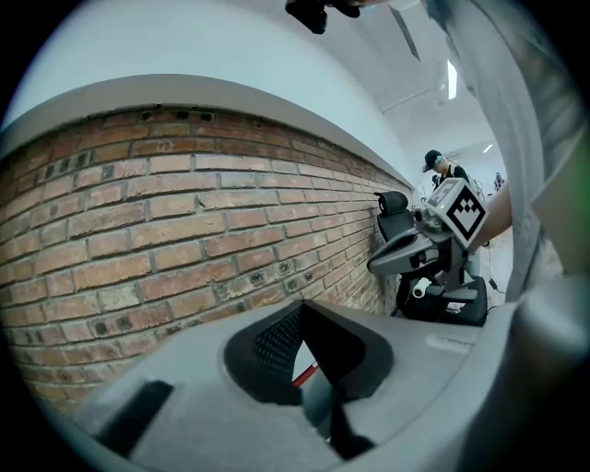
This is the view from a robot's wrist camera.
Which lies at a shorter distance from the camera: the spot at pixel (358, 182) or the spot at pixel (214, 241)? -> the spot at pixel (214, 241)
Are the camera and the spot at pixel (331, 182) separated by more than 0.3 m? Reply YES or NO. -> YES
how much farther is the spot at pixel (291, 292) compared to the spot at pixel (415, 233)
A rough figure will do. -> 0.25 m
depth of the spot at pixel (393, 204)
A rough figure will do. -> 0.76 m
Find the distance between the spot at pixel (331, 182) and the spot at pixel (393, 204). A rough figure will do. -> 0.45 m
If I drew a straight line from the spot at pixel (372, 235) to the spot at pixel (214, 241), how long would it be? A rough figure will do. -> 0.91 m
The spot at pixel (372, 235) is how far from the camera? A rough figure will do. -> 0.88 m
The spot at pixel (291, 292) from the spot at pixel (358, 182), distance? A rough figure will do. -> 0.80 m
